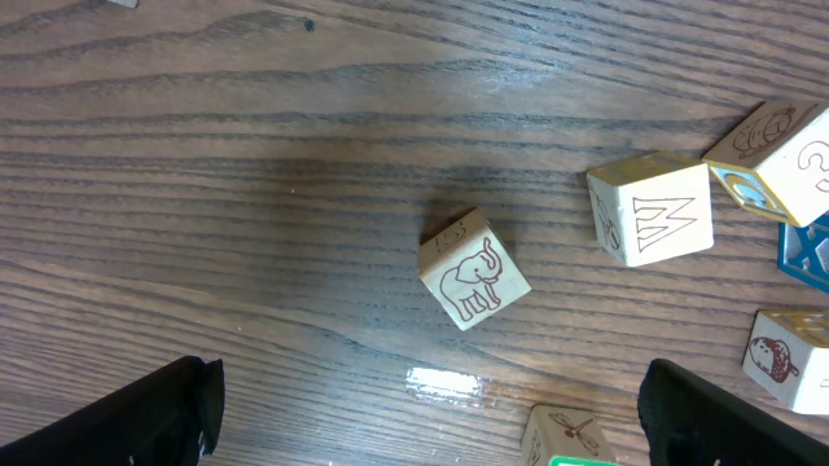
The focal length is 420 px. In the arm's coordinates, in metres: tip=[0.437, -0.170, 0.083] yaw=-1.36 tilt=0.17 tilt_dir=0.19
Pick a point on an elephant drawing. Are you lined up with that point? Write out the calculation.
Elephant drawing: at (468, 280)
Where the gripper would land: (413, 266)
Gap right in the picture ≈ 0.020 m
Gap up in the picture ≈ 0.002 m
Picture right, in the arm's axes = (cos(yaw), sin(yaw)) = (cos(-1.36), sin(-1.36)) = (0.209, -0.978)
Picture up, in the arm's axes = (-sin(yaw), cos(yaw)) = (0.978, 0.209)
Move = gap right × picture right + gap up × picture up = 0.020 × (0.209, -0.978) + 0.002 × (0.978, 0.209) = (0.006, -0.019) m
Goal = tip + move = (0.437, -0.170) + (0.006, -0.019) = (0.443, -0.189) m
Distance to move = √(0.006² + (-0.019)²) = 0.01992 m
Lined up (within 0.02 m)? 0.01992 < 0.02, so yes
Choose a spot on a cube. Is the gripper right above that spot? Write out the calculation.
Cube: at (649, 188)
Where the gripper would land: (413, 266)
Gap right in the picture ≈ 0.078 m
Gap up in the picture ≈ 0.036 m
Picture right, in the arm's axes = (cos(yaw), sin(yaw)) = (cos(-1.36), sin(-1.36)) = (0.209, -0.978)
Picture up, in the arm's axes = (-sin(yaw), cos(yaw)) = (0.978, 0.209)
Move = gap right × picture right + gap up × picture up = 0.078 × (0.209, -0.978) + 0.036 × (0.978, 0.209) = (0.052, -0.069) m
Goal = tip + move = (0.437, -0.170) + (0.052, -0.069) = (0.489, -0.239) m
Distance to move = √(0.052² + (-0.069)²) = 0.086 m
Lined up (within 0.02 m)? 0.086 ≥ 0.02, so no
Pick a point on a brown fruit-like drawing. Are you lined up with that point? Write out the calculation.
Brown fruit-like drawing: at (770, 351)
Where the gripper would land: (413, 266)
Gap right in the picture ≈ 0.153 m
Gap up in the picture ≈ -0.036 m
Picture right, in the arm's axes = (cos(yaw), sin(yaw)) = (cos(-1.36), sin(-1.36)) = (0.209, -0.978)
Picture up, in the arm's axes = (-sin(yaw), cos(yaw)) = (0.978, 0.209)
Move = gap right × picture right + gap up × picture up = 0.153 × (0.209, -0.978) + (-0.036) × (0.978, 0.209) = (-0.003, -0.157) m
Goal = tip + move = (0.437, -0.170) + (-0.003, -0.157) = (0.434, -0.327) m
Distance to move = √((-0.003)² + (-0.157)²) = 0.157 m
Lined up (within 0.02 m)? 0.157 ≥ 0.02, so no
